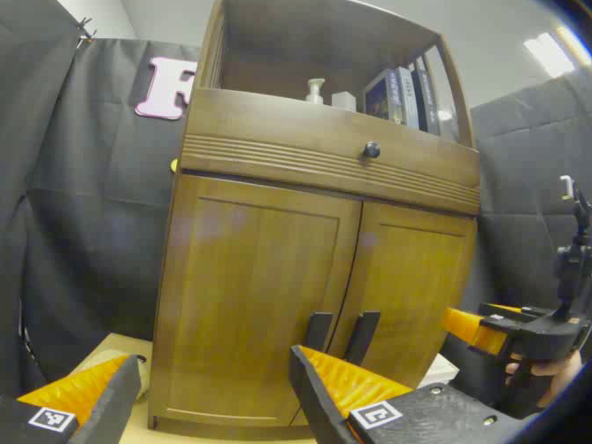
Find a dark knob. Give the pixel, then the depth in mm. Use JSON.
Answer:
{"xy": [370, 150], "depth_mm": 478}

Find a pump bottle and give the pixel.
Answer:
(315, 91)

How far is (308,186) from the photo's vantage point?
473mm

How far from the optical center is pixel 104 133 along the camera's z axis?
813mm

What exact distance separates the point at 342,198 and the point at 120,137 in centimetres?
84.3

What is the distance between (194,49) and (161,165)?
0.678m

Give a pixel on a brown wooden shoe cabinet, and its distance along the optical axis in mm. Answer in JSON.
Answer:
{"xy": [308, 246], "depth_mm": 471}

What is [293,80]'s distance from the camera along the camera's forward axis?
768mm

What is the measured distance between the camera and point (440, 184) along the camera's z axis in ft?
1.753

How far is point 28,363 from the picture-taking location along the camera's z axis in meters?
0.596

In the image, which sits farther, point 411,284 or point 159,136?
point 159,136

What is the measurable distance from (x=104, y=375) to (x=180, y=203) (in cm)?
34.1

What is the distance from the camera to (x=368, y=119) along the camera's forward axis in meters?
0.513

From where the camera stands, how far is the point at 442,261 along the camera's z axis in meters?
0.514

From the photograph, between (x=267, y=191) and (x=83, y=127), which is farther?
(x=83, y=127)

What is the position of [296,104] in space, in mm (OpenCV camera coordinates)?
(12, -237, 474)

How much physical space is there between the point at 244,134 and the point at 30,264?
94.8cm

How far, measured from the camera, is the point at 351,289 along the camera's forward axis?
1.483 ft

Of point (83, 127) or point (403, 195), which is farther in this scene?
point (83, 127)

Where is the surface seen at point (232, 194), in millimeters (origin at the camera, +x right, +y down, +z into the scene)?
(-98, -49, 430)
